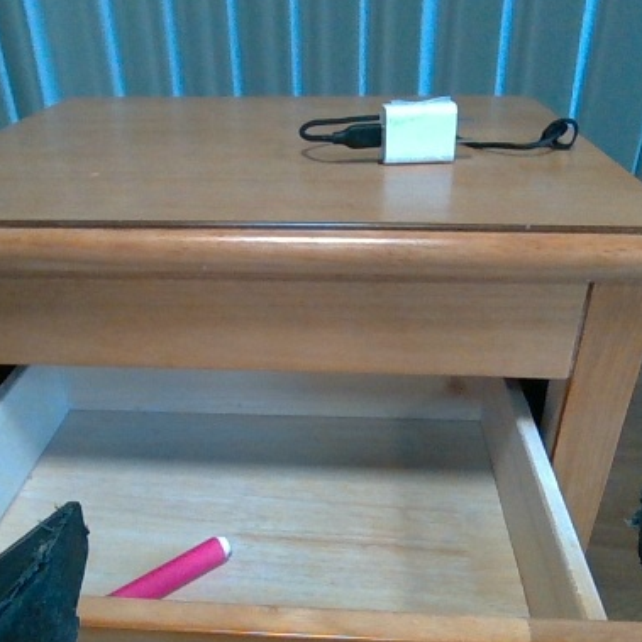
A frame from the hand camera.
Query: Could you tell me how far to the left or right the pink marker at <173, 566> is from the fingers? [cm]
Result: left 8.2 centimetres
Query: Could you tell me how far to the left or right the white charger block at <419, 129> is from the fingers? [cm]
Result: right 7.2 centimetres
Query: How far up or down in the gripper frame must the TCP shift to be aligned with the pink marker at <173, 566>? [cm]
Result: down 23.4 centimetres
Query: I need the approach-axis distance from the fingertips to the white charger block at <419, 129>. [cm]
Result: 38.8 centimetres
Query: How much farther forward along the tool axis is the pink marker at <173, 566> than the fingertips? [cm]
Result: 21.3 centimetres
